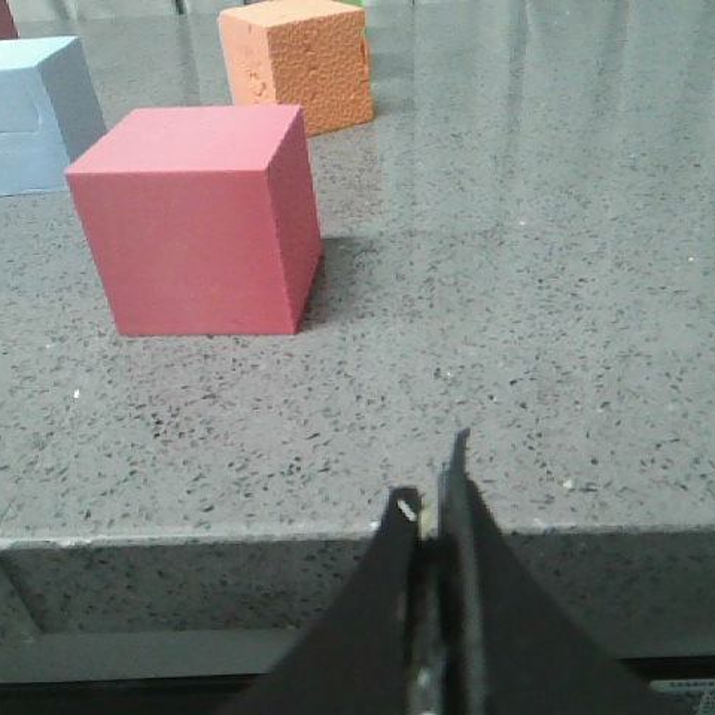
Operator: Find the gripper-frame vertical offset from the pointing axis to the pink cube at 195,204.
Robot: Up: 3.0 centimetres.
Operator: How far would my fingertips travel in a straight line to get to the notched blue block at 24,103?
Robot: 32.8 centimetres.
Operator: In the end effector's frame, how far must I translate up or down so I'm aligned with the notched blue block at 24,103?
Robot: Up: 5.3 centimetres.
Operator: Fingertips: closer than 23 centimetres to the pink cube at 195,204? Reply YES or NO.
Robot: YES.
